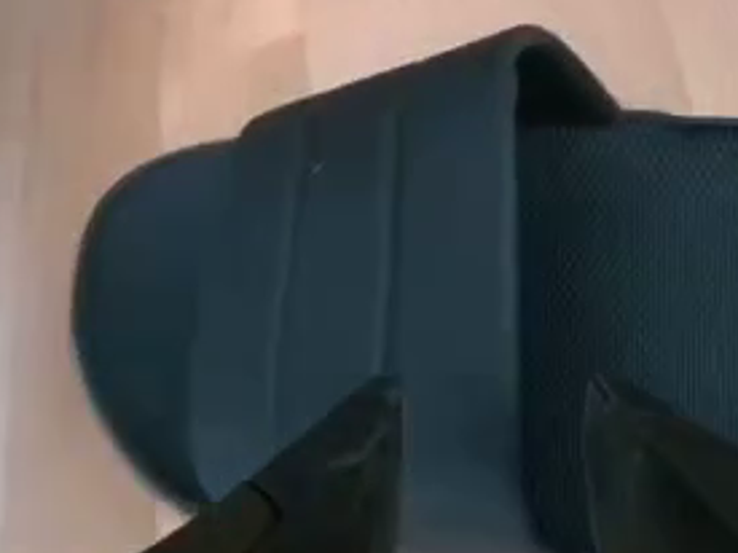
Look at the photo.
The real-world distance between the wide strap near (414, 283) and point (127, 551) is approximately five inches.
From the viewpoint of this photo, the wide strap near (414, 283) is six inches away.
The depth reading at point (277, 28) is ten inches.
